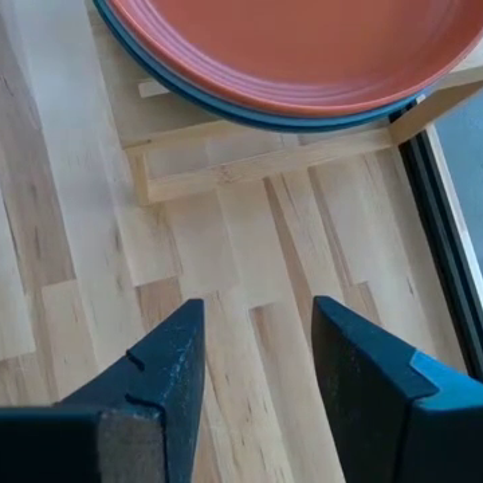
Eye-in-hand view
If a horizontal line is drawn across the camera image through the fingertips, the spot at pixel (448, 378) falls below it.
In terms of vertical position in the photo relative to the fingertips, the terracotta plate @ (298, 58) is further up.
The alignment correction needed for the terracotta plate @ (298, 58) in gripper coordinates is 2.5 centimetres to the right and 6.5 centimetres up.
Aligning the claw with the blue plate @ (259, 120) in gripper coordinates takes 0.6 centimetres to the right and 4.0 centimetres up.
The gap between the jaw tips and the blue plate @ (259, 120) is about 10.2 centimetres.
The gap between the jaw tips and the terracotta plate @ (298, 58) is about 13.6 centimetres.
